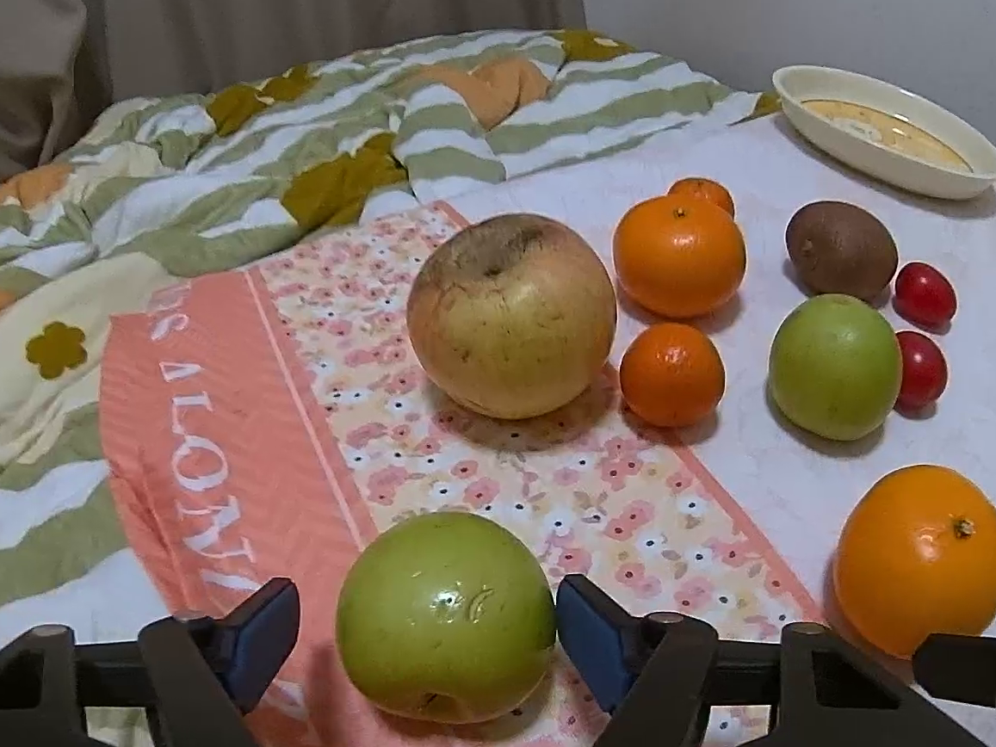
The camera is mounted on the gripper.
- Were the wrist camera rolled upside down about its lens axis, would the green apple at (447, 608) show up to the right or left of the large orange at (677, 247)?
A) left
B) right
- B
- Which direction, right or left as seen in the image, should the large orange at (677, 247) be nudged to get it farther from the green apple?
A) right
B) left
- A
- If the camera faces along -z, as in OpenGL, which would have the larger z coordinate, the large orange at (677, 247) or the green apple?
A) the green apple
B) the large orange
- A
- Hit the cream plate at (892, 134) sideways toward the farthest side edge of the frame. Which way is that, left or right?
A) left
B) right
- A
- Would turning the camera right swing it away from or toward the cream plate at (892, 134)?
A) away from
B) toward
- B
